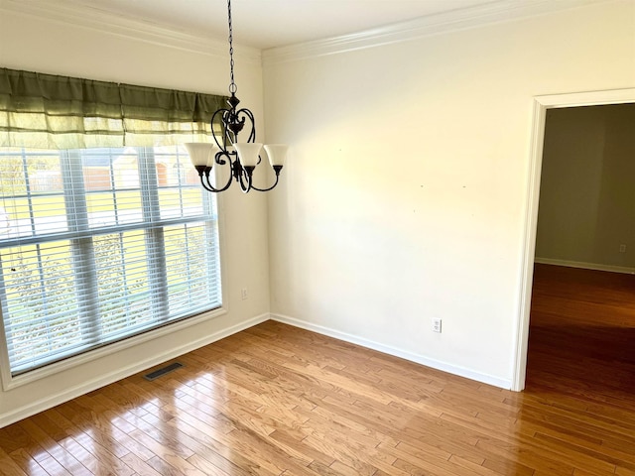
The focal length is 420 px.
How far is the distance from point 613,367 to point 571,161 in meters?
3.85

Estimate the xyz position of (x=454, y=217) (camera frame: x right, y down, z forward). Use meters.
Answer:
(1.04, -0.15, 3.21)

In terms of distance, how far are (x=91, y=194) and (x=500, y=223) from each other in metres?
2.92

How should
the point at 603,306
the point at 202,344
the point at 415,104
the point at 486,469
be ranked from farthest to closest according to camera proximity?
1. the point at 603,306
2. the point at 202,344
3. the point at 415,104
4. the point at 486,469

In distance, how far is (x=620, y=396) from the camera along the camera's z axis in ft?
9.76

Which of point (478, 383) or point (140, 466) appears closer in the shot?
point (140, 466)

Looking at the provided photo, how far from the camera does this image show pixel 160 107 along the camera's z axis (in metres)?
3.25

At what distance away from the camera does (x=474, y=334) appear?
10.7 feet

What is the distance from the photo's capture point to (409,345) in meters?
3.60

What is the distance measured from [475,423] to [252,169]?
2.11 metres

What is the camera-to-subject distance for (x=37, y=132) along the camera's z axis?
2.62 metres

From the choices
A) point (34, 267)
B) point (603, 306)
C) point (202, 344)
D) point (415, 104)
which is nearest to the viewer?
point (34, 267)

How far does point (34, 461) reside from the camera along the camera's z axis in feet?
7.89

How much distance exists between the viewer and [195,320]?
12.6 feet

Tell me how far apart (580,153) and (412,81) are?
425cm

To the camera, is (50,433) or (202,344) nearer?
(50,433)

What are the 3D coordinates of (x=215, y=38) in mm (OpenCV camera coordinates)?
(-853, -1676, 3553)

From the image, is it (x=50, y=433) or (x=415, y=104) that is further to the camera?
(x=415, y=104)

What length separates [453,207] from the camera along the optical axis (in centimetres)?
321

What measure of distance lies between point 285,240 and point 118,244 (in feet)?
5.31

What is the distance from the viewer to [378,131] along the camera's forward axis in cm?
349

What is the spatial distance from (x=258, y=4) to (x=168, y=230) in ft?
6.12

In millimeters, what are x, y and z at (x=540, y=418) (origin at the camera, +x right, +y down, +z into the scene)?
(1439, 1170, 2738)
